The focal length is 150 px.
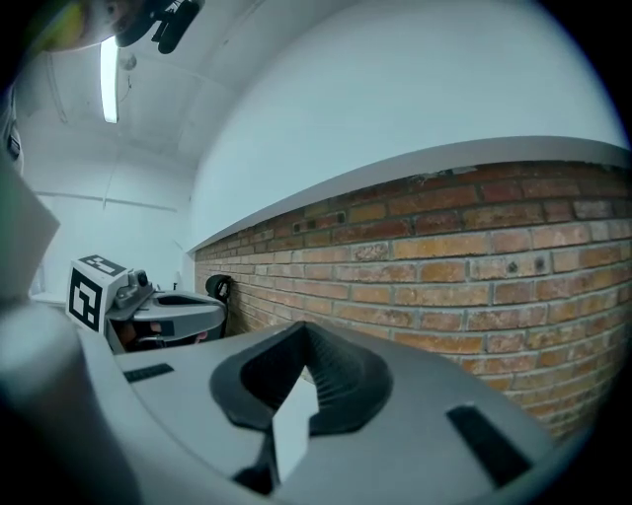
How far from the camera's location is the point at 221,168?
2.801 feet

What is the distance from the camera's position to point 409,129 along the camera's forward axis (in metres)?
0.210

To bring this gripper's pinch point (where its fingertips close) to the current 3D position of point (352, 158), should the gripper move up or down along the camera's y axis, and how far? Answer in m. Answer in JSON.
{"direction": "up", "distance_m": 0.253}

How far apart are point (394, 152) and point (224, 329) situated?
3.090 ft

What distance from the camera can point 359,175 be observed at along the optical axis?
0.986 ft

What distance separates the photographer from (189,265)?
167.5 centimetres

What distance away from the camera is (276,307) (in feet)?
1.982

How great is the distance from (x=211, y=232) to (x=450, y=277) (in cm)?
112.9

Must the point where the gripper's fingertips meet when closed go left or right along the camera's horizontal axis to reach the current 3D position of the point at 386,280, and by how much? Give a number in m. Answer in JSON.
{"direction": "right", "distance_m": 0.191}

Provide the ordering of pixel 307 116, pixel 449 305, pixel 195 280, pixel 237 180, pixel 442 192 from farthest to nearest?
pixel 195 280
pixel 237 180
pixel 307 116
pixel 442 192
pixel 449 305

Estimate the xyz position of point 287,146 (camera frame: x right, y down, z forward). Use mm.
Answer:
(-87, -340, 419)

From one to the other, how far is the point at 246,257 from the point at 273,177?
1.644 ft

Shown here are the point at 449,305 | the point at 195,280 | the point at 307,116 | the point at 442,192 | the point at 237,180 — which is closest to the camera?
the point at 449,305

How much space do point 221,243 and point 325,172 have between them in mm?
1054

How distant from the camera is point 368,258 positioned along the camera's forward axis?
0.392 meters

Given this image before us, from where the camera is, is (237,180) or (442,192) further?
(237,180)

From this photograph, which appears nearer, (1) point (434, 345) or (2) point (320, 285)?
(1) point (434, 345)

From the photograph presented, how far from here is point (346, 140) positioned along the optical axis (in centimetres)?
29.4

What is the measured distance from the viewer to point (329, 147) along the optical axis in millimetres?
322

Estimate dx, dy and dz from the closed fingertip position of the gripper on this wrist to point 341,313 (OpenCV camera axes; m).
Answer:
(0.086, 0.134, 0.322)

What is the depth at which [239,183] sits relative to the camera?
2.020 feet

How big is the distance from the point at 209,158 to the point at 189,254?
1297mm

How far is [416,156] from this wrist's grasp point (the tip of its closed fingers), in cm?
32.4

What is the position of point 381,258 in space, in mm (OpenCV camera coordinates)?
(174, 19, 371)

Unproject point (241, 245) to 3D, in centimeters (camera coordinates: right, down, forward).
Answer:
(-43.8, -3.9, 83.7)

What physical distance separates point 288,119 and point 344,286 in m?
0.613

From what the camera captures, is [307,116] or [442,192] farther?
[307,116]
